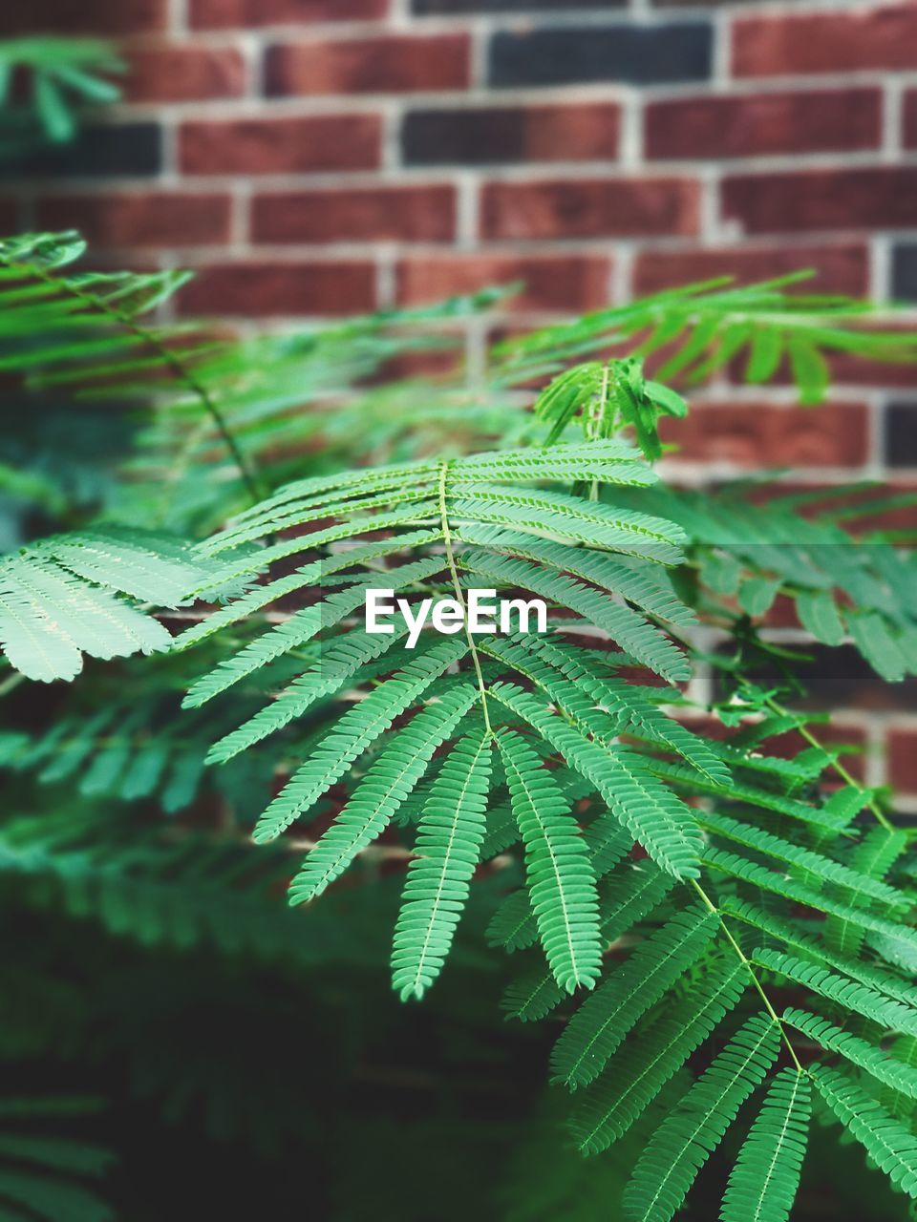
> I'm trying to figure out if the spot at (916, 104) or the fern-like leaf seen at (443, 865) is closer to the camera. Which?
It looks like the fern-like leaf seen at (443, 865) is nearer.
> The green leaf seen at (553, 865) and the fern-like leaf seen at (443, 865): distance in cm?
About 3.9 cm, straight-line.
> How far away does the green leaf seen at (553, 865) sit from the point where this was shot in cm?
It's 56.4 cm away.
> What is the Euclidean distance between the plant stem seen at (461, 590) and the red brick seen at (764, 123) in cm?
Roughly 89.3 cm.
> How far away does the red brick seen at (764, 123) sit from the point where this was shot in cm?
Around 137.8 cm.
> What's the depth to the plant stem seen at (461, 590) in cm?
Somewhere near 63.1 cm.
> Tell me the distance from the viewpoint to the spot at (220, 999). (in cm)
The spot at (220, 999) sits about 115.8 cm away.
